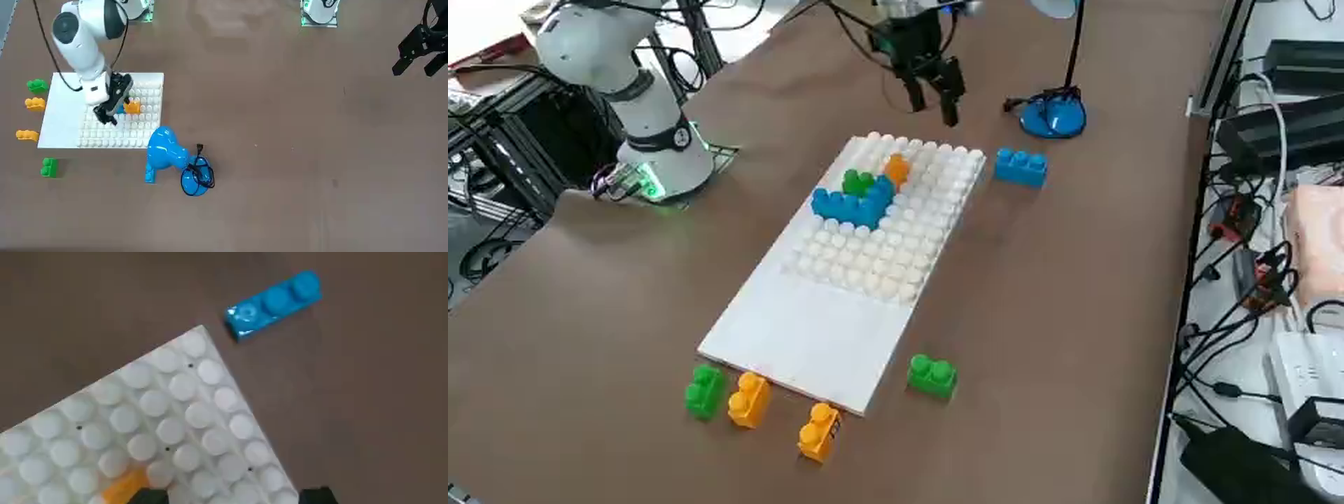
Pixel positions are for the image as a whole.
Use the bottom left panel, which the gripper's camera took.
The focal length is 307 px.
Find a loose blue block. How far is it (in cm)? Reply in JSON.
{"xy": [274, 302], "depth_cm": 28.5}
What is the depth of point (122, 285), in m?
0.316
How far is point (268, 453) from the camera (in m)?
0.310
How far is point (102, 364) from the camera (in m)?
0.318
